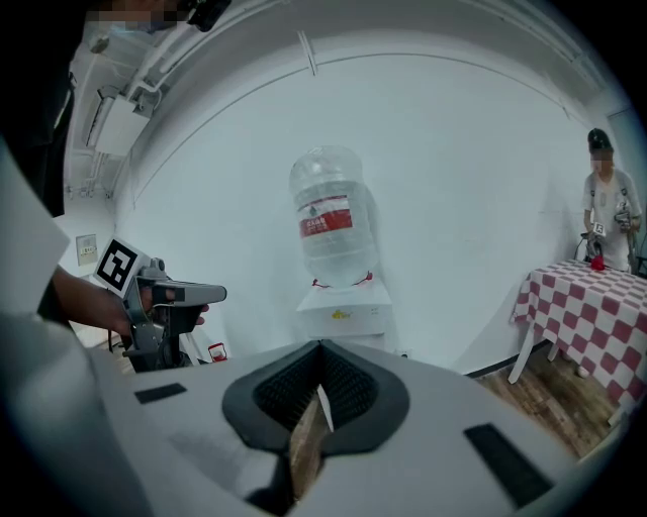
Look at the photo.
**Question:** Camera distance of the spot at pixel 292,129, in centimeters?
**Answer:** Approx. 61.3 centimeters.

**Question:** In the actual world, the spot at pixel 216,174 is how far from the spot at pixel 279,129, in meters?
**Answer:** Approx. 0.478 meters.

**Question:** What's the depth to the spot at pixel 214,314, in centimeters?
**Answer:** Approx. 96.1 centimeters.

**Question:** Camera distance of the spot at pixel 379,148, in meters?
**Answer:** Approx. 0.547 meters.

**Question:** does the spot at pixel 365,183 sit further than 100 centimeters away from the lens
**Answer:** No.

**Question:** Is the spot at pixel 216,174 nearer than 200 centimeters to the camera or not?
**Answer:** Yes.

